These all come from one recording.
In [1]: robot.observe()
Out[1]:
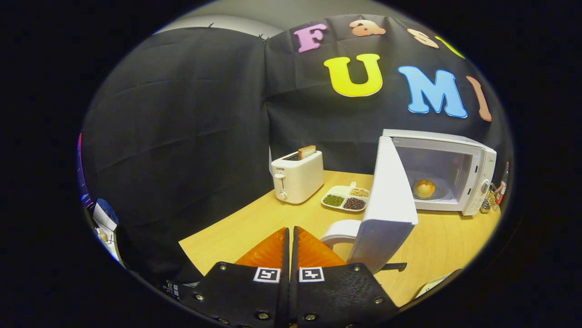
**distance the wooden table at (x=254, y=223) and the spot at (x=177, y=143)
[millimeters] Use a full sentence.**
A straight line from the wooden table at (x=254, y=223) to the spot at (x=177, y=143) would be 528mm long.

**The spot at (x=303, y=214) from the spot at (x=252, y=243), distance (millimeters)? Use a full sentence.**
The distance separating the spot at (x=303, y=214) and the spot at (x=252, y=243) is roughly 180mm.

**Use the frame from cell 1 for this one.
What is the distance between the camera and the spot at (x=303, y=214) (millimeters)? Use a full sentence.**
The photo places the spot at (x=303, y=214) at a depth of 429mm.

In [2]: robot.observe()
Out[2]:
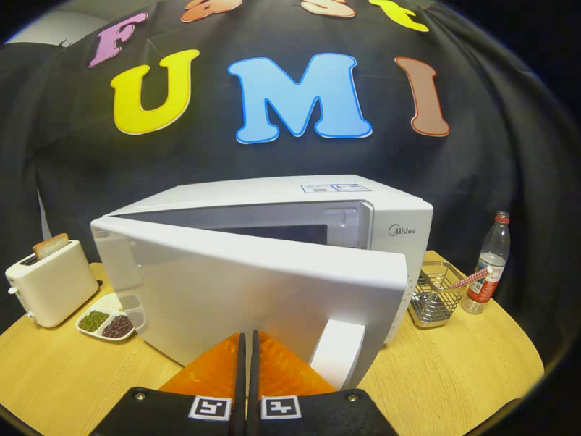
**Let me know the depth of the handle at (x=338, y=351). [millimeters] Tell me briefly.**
Measured from the camera, the handle at (x=338, y=351) is 98mm away.

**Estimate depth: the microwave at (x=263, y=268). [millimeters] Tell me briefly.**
The microwave at (x=263, y=268) is at a depth of 122mm.

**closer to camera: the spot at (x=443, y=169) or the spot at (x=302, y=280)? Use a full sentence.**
Weighing the spot at (x=443, y=169) against the spot at (x=302, y=280) for camera distance, the nearer is the spot at (x=302, y=280).

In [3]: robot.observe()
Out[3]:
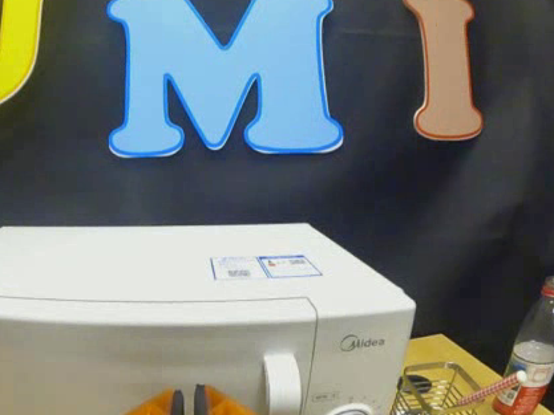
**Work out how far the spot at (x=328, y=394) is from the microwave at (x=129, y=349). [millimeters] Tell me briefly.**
The spot at (x=328, y=394) and the microwave at (x=129, y=349) are 136mm apart.

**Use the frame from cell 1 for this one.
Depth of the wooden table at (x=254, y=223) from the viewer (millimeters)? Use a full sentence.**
The camera sees the wooden table at (x=254, y=223) at a depth of 402mm.

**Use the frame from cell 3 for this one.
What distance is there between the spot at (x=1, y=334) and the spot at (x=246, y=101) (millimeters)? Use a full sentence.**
Between the spot at (x=1, y=334) and the spot at (x=246, y=101), the distance is 505mm.

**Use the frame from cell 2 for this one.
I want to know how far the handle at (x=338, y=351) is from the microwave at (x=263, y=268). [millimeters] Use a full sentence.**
From the handle at (x=338, y=351) to the microwave at (x=263, y=268) it is 64mm.

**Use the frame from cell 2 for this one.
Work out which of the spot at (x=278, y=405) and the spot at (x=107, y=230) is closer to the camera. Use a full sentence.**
Weighing the spot at (x=278, y=405) against the spot at (x=107, y=230) for camera distance, the nearer is the spot at (x=278, y=405).

